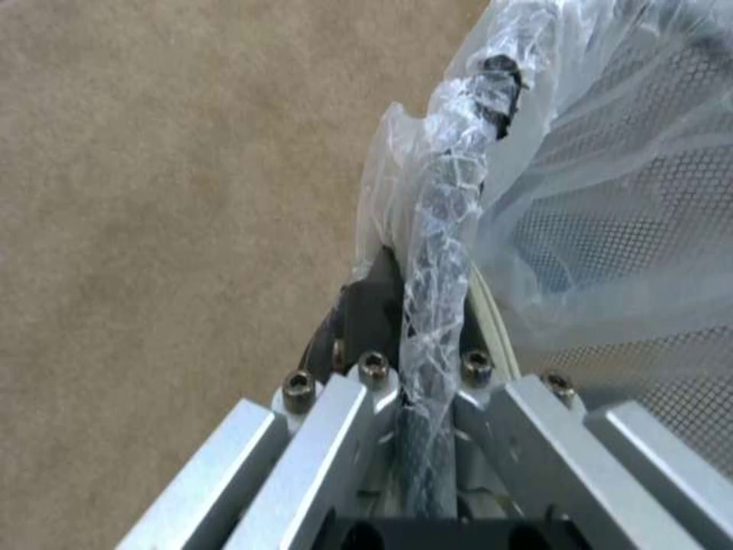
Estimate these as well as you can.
Let me know the depth of the surface at (110, 179). [cm] Answer: 44.1 centimeters.
From the camera's point of view, how much farther is the surface at (575, 320) than the surface at (576, 512) (cm)? Answer: 16.0 centimeters.
The surface at (241, 477) is how far from the camera (cm)? Answer: 7.3 centimeters.
